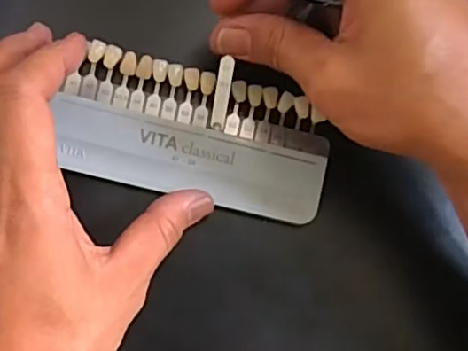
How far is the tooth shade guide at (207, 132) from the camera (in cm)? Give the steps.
Endpoints: (53, 97), (327, 162)
Real size ≈ 14.5 cm
Size in pixels = √((327 - 53)² + (162 - 97)²) = 282 px
Focal length ≈ 590 px
Distance from the camera = focal length · real size / size in pixels = 590 · 14.5 / 282 = 30.3 cm
